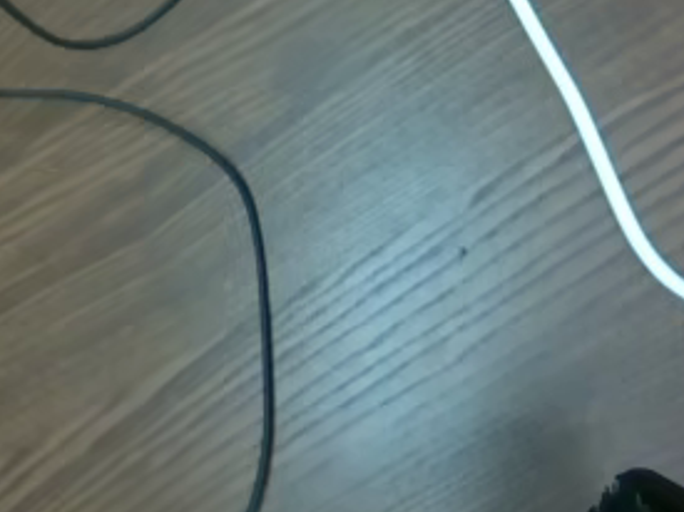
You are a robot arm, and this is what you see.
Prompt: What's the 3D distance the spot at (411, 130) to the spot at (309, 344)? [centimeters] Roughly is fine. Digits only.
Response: 13

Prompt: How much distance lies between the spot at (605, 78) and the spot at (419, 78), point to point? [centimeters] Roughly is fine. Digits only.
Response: 9

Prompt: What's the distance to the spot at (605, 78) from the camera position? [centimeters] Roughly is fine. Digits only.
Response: 42

